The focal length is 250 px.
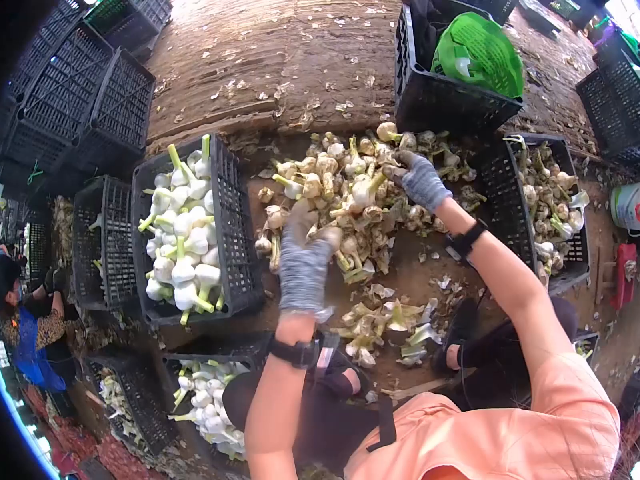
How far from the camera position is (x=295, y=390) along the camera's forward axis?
27.7 cm

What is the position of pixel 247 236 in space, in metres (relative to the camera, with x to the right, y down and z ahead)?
(-0.215, -0.012, 0.711)

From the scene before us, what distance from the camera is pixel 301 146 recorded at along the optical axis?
80.0 centimetres

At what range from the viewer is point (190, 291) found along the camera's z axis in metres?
0.502

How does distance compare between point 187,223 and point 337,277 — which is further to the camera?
point 337,277

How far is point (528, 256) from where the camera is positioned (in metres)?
0.459

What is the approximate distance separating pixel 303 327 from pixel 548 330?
0.320m

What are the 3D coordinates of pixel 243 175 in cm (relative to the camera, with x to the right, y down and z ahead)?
(-25.2, -20.6, 75.3)

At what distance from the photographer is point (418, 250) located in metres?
0.696

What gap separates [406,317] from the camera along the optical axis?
2.137ft

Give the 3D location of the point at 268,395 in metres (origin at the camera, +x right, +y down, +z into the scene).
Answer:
(-0.071, 0.197, 0.264)

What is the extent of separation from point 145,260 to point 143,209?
0.147m

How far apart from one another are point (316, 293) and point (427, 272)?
52.2 centimetres

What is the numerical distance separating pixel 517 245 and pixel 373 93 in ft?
2.024

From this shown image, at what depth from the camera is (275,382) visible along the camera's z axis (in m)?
0.269

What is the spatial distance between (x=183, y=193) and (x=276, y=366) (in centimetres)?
48.5

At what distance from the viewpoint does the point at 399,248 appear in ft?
2.285

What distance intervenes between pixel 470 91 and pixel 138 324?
140.7 centimetres

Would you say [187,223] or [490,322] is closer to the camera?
[187,223]

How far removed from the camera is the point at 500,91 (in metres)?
0.380

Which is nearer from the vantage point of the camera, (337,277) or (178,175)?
(178,175)
